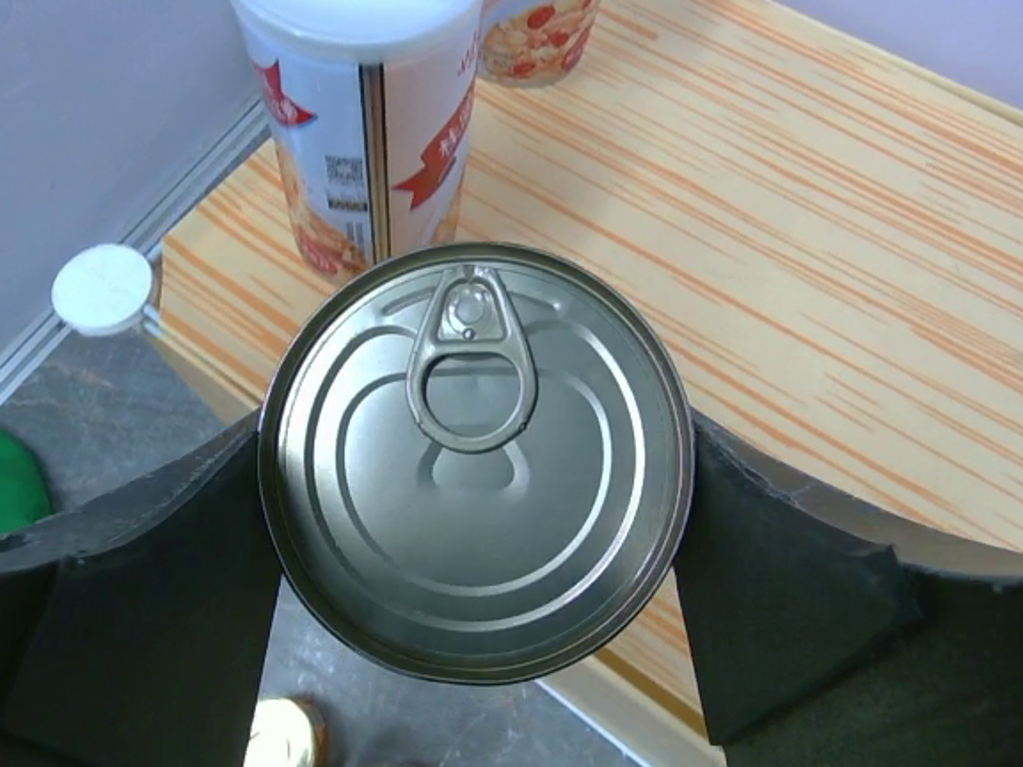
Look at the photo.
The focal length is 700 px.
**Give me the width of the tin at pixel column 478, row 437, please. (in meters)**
Around 0.072 meters.

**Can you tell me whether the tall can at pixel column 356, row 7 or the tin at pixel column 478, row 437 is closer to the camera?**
The tin.

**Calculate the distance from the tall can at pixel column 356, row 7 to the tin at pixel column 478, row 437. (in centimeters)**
Around 10.9 centimeters.

